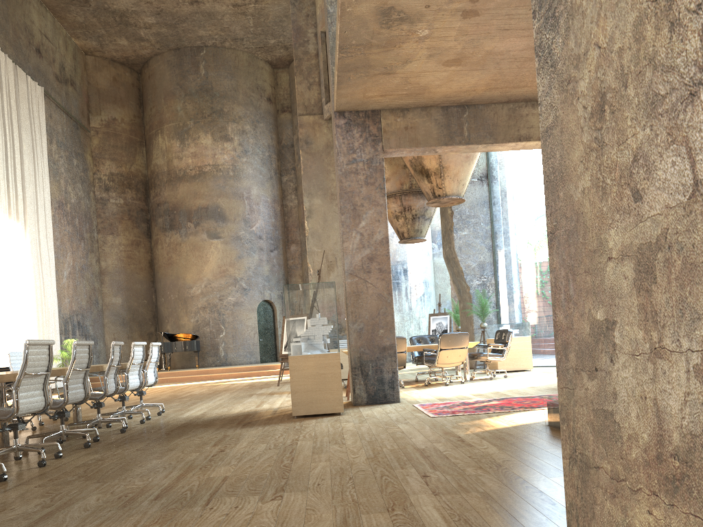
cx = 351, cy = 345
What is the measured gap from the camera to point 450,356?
10.1 meters

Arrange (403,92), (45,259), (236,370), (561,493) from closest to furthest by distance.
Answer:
(561,493)
(403,92)
(45,259)
(236,370)

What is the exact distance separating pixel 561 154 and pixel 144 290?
22618mm

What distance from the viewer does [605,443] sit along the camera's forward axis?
1.10 m

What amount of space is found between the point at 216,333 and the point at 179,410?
40.8ft

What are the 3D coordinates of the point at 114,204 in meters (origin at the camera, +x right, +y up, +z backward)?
(-8.44, 5.03, -21.52)

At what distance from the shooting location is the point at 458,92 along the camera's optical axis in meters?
7.53

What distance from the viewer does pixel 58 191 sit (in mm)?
18108

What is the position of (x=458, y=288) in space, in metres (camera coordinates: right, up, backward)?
(2.73, 1.44, -15.33)

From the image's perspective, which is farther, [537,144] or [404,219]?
[404,219]

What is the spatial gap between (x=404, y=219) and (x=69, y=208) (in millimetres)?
10506

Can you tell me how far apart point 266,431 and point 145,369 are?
3075mm

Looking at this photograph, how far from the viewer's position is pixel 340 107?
7.74 m

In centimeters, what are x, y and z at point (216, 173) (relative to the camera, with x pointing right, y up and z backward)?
(-472, 602, -2113)

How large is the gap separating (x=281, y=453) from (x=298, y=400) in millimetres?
2237

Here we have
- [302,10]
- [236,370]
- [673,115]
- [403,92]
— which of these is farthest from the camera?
[236,370]

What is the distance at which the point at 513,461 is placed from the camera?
150 inches

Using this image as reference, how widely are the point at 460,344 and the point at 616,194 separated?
365 inches

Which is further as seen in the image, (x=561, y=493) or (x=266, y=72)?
(x=266, y=72)

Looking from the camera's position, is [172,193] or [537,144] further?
[172,193]

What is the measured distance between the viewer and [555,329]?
130 centimetres

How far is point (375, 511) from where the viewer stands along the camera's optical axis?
9.52 ft

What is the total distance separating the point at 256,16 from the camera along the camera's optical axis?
19.4 m
